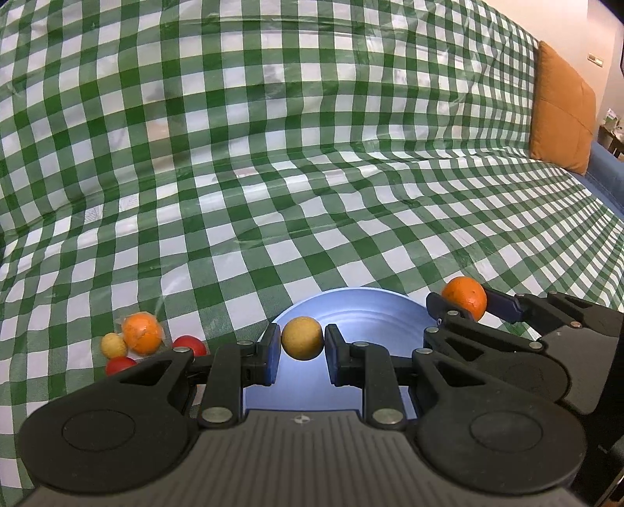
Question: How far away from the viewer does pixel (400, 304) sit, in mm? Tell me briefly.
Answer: From the viewpoint of this photo, pixel (400, 304) is 262 millimetres away.

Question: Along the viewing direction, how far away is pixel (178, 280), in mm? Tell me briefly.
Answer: Pixel (178, 280) is at a depth of 284 millimetres.

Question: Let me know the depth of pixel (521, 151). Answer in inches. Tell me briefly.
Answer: Pixel (521, 151) appears at a camera distance of 27.0 inches.

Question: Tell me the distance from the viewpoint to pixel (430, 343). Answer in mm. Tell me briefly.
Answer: Along the camera's viewing axis, pixel (430, 343) is 136 millimetres out.

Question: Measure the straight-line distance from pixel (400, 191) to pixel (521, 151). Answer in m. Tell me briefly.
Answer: The direct distance between pixel (400, 191) and pixel (521, 151) works out to 0.652 metres.

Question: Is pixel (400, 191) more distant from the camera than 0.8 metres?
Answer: Nope

